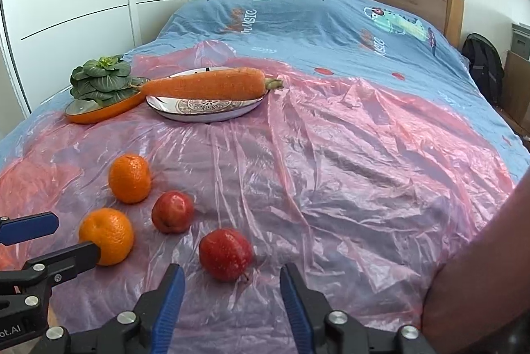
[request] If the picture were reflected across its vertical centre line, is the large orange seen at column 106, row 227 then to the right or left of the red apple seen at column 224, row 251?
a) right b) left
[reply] a)
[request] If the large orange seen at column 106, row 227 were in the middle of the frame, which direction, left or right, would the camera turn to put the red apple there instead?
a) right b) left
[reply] a)
